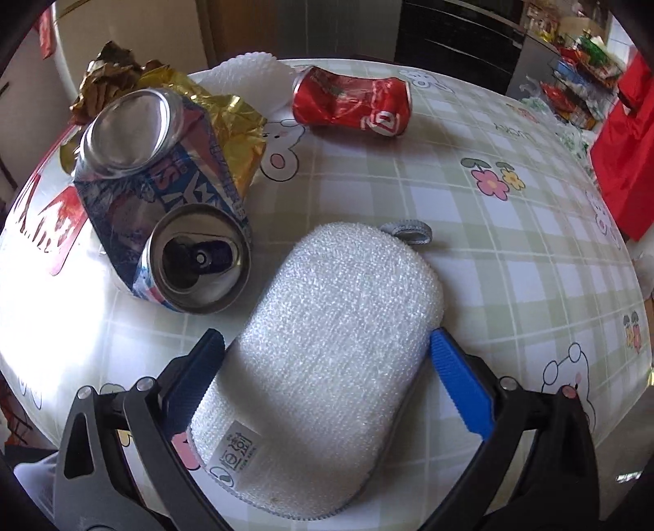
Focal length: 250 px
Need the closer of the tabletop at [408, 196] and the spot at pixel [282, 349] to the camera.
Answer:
The spot at pixel [282, 349].
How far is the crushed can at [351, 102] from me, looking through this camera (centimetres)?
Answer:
18.0 cm.
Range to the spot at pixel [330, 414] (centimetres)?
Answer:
8.8 cm.
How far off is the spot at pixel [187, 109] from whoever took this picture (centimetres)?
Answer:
9.5 cm.
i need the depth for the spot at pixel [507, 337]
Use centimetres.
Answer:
12.0 cm.
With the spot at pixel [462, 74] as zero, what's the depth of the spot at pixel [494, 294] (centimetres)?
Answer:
-114.6 cm.
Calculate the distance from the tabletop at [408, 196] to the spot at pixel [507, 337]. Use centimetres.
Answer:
11.7 cm.
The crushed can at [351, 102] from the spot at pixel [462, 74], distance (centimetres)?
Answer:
194.0 cm.
